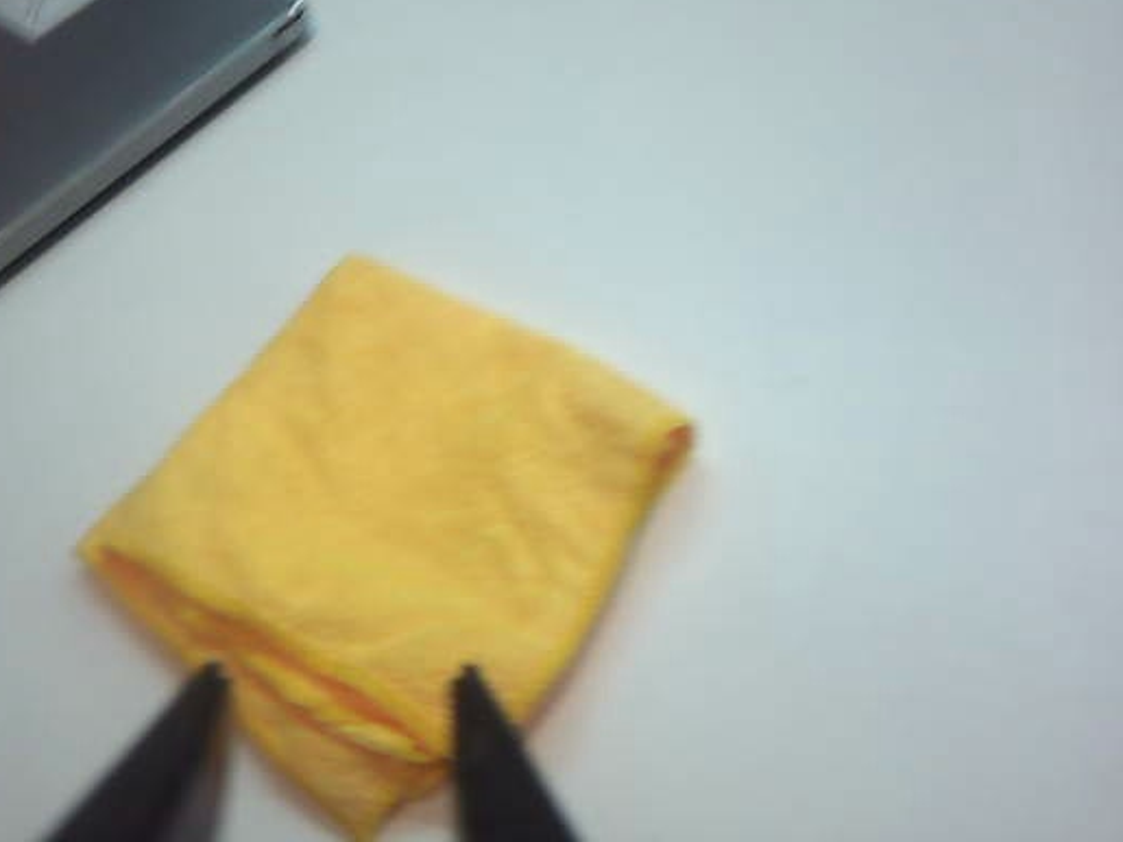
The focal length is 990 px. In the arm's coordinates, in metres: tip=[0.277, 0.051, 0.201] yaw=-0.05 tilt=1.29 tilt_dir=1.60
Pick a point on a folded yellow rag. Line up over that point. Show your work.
Folded yellow rag: at (393, 504)
Spot straight below the gripper: below the picture
Gap right in the picture ≈ -0.051 m
Gap up in the picture ≈ 0.124 m
Picture right, in the arm's axes = (cos(yaw), sin(yaw)) = (cos(-0.05), sin(-0.05)) = (0.999, -0.050)
Picture up, in the arm's axes = (-sin(yaw), cos(yaw)) = (0.050, 0.999)
Move = gap right × picture right + gap up × picture up = -0.051 × (0.999, -0.050) + 0.124 × (0.050, 0.999) = (-0.045, 0.126) m
Target = tip + move = (0.277, 0.051) + (-0.045, 0.126) = (0.232, 0.177) m
Distance to move = √((-0.045)² + 0.126²) = 0.134 m
Lined up to begin with (within 0.02 m)? 0.134 ≥ 0.02, so no
